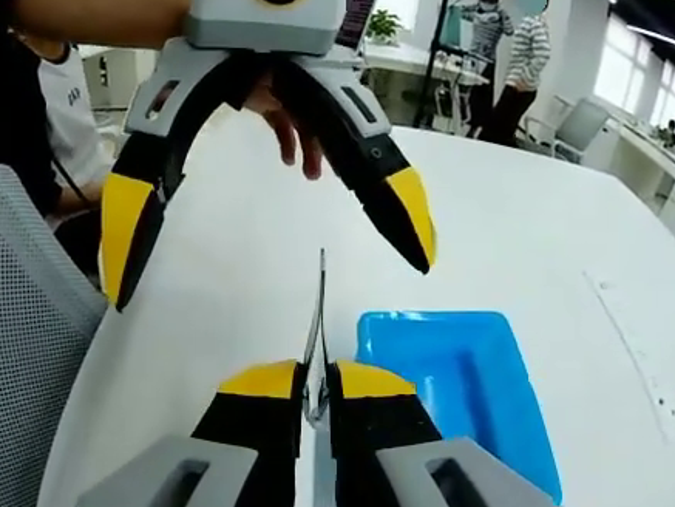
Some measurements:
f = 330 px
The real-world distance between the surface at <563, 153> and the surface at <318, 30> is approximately 2.31 m.
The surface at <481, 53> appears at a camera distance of 1.52 m.
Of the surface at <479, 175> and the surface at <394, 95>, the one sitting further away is the surface at <394, 95>.
